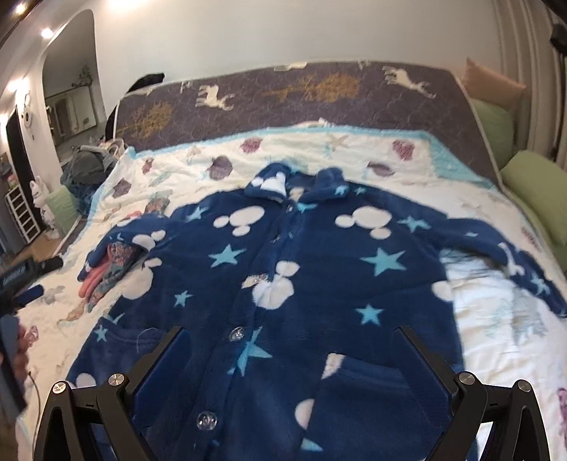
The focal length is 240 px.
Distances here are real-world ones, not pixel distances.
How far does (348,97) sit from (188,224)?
0.85m

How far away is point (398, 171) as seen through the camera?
27.61 inches

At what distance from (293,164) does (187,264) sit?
0.52 m

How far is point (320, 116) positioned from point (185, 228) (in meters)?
0.73

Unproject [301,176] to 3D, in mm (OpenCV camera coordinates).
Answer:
(39, -118, 516)

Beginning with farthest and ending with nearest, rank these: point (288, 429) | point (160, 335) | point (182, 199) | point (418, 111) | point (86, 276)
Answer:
1. point (418, 111)
2. point (182, 199)
3. point (86, 276)
4. point (160, 335)
5. point (288, 429)

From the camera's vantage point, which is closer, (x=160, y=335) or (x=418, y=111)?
(x=160, y=335)

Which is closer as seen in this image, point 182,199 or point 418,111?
point 182,199

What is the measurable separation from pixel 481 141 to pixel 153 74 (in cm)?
170.0

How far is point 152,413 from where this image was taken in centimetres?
5.7

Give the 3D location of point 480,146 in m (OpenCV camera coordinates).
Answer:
(0.819, -0.392, 0.720)

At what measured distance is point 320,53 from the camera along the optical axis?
3.223 feet

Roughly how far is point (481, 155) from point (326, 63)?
808mm

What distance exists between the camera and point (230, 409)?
0.15 meters

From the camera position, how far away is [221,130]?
0.96 m

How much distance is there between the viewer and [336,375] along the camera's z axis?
0.529 ft

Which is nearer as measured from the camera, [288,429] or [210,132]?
[288,429]

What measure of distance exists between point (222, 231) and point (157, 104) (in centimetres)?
112.2

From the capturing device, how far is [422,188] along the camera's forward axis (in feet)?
1.67

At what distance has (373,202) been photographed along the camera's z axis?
0.38m

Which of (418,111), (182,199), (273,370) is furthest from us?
(418,111)

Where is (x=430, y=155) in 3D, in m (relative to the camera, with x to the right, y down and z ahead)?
(0.522, -0.288, 0.726)

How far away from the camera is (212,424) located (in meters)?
0.13
